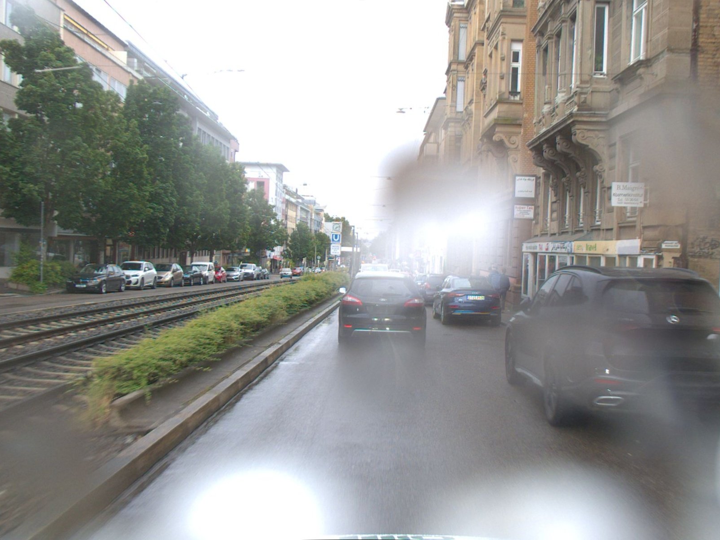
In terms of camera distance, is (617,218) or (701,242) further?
(617,218)

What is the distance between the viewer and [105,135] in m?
42.8

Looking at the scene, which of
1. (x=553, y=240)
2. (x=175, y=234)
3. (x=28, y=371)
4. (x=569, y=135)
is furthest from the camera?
(x=175, y=234)

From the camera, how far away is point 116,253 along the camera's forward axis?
193 ft

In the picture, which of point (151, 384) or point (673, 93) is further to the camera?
point (673, 93)

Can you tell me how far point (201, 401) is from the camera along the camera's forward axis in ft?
23.4

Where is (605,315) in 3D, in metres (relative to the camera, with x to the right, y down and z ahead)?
(2.33, 0.41, 6.89)

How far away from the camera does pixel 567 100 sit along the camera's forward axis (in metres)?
20.2

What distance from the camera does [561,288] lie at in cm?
836

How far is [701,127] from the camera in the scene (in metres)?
15.2

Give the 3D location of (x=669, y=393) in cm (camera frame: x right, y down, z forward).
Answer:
(264, 101, 621)

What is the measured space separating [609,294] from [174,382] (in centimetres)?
449

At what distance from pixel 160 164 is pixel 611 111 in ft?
128

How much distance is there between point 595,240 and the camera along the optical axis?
18365mm

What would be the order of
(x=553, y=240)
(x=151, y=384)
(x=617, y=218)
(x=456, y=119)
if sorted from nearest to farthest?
1. (x=151, y=384)
2. (x=617, y=218)
3. (x=553, y=240)
4. (x=456, y=119)

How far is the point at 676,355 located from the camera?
6.23m

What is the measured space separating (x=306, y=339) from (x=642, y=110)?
9.17 m

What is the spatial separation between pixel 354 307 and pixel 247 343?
281 centimetres

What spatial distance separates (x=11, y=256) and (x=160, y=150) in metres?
13.2

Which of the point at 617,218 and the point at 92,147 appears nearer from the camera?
the point at 617,218

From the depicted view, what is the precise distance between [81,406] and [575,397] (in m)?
4.71

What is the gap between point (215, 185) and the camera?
65238 millimetres

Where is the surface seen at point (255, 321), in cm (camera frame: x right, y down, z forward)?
(-201, 95, 1400)
